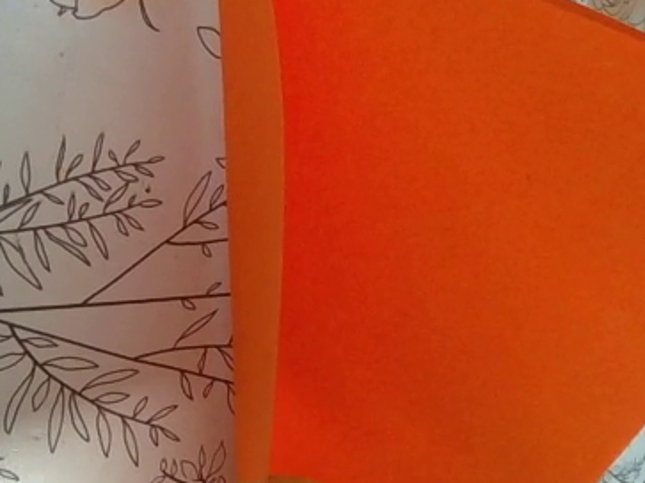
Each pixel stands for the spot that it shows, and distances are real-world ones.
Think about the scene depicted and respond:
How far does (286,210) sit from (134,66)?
0.031m

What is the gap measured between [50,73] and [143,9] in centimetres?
1.7

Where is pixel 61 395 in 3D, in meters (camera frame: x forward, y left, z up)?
(0.102, 0.040, -0.023)

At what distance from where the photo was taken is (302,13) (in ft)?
0.334

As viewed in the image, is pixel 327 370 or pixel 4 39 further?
pixel 327 370

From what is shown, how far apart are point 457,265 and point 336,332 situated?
0.071ft

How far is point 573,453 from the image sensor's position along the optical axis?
110 mm

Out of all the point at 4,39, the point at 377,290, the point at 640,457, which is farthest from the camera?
the point at 640,457

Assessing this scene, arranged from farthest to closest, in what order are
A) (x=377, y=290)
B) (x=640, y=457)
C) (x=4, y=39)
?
(x=640, y=457)
(x=377, y=290)
(x=4, y=39)

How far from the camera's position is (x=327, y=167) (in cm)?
10.6

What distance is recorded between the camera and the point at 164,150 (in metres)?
0.106

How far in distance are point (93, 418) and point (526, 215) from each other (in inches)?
2.83

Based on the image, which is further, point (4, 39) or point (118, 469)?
point (118, 469)

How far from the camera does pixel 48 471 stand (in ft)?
0.338

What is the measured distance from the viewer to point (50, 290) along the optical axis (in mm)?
97

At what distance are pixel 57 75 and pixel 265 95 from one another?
30mm

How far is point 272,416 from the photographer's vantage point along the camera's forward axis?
11.2cm

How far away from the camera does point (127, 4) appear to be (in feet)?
0.317

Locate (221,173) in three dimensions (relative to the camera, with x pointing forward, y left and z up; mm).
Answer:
(114, 17, 11)

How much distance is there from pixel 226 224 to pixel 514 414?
0.179 feet

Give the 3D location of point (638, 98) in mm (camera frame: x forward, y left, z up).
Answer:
(95, -41, 19)

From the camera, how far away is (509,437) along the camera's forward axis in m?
0.110
